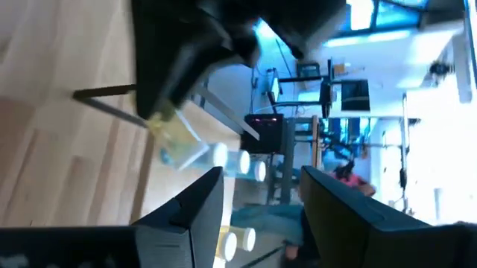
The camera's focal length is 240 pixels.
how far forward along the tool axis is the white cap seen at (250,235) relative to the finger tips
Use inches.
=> 5.5 in
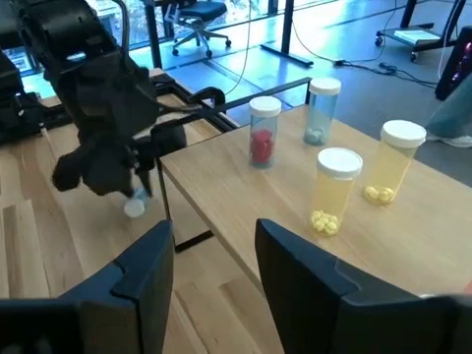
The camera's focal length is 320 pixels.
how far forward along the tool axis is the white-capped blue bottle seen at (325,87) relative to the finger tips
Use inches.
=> 7.7 in
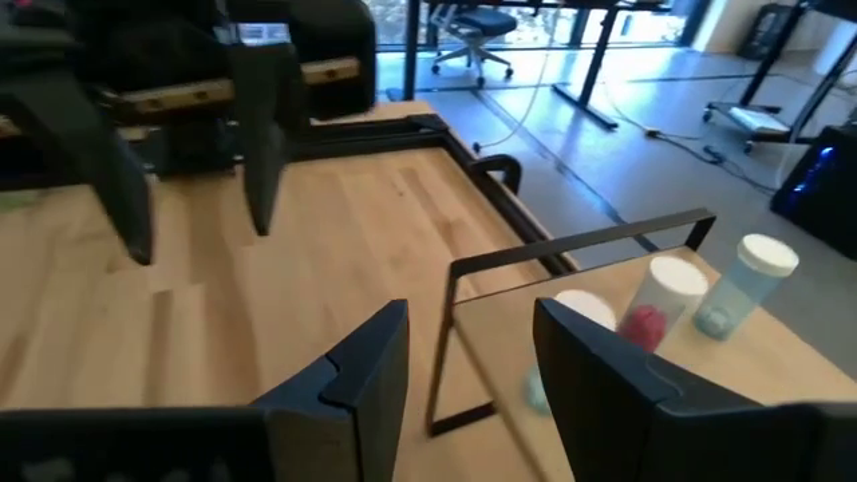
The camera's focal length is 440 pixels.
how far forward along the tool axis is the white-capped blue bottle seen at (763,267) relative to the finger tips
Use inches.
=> 4.1 in
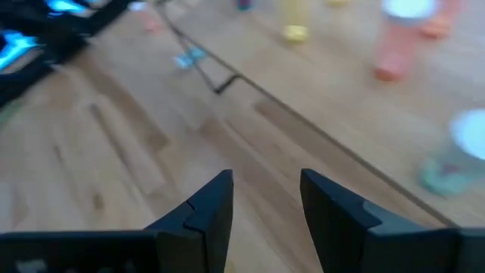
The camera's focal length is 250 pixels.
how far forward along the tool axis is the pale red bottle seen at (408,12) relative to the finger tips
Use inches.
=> 2.6 in
